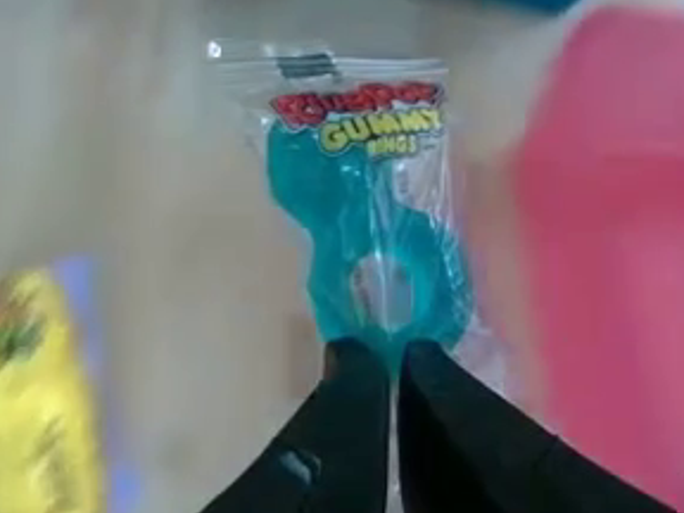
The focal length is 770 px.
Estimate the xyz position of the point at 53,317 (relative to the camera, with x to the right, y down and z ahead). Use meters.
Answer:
(-0.084, 0.018, 0.225)

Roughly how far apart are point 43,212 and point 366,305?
0.172m

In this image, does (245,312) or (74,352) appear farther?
(245,312)

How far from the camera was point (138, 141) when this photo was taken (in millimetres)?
267

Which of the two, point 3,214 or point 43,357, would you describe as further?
point 3,214

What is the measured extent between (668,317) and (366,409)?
22.8 cm

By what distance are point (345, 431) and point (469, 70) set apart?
0.254 meters

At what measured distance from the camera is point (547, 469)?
0.070 metres

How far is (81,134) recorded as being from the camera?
264 mm

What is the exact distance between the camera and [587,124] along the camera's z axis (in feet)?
0.966

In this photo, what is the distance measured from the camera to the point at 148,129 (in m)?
0.270

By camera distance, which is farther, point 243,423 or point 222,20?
point 222,20

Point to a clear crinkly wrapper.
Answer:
[366,207]

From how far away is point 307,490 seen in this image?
66 millimetres

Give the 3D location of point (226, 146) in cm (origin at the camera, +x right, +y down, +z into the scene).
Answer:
(-4.1, -3.9, 27.3)

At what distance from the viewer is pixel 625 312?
27.7 centimetres

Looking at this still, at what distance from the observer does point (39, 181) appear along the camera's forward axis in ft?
0.831

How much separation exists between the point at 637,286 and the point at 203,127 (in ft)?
0.548
